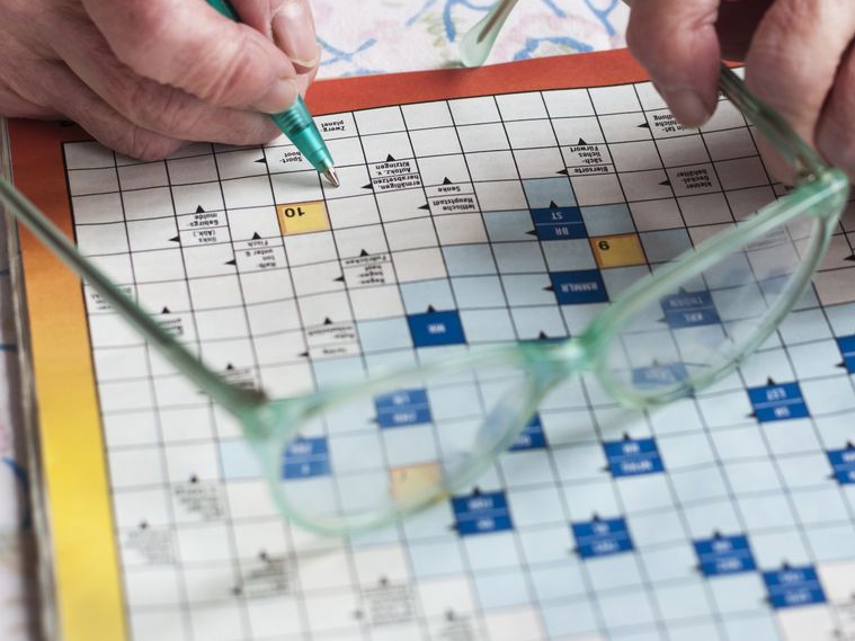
The 3D distance between the eyeglasses located at x=502, y=384 and the spot at x=712, y=496 comes to 50 mm.
The range from the camera to the eyeglasses located at x=502, y=384 is 386 mm.
A straight line from the spot at x=149, y=445 to the spot at x=240, y=488 would be 22 mm long.
